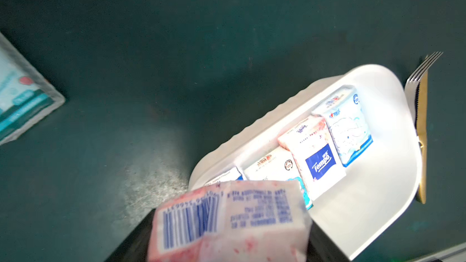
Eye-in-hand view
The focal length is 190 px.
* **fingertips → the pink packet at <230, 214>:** 3.5cm
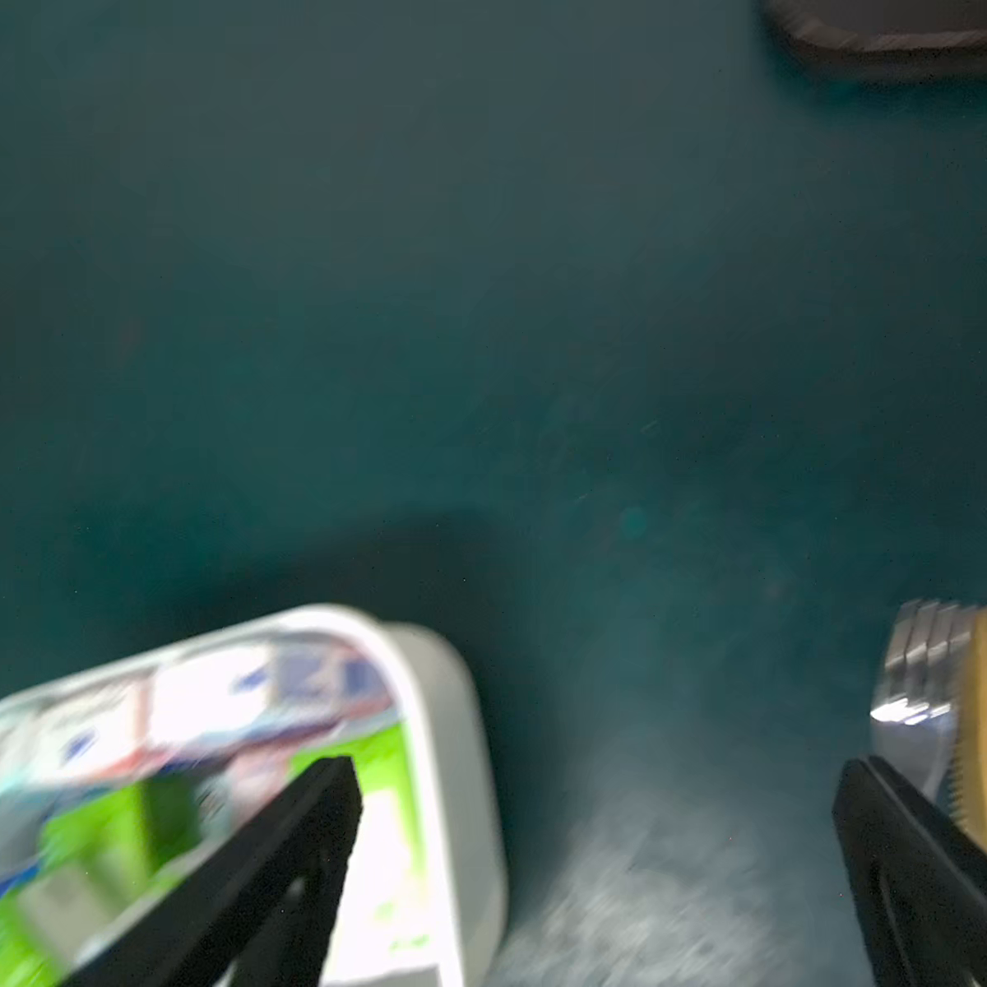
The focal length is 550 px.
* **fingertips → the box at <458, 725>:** 14.4cm
